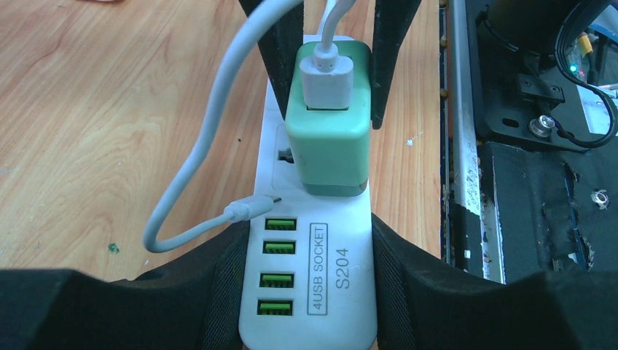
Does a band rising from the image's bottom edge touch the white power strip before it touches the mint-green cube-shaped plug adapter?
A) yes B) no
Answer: A
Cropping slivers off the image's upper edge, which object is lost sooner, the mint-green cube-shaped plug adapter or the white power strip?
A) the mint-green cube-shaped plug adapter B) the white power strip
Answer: A
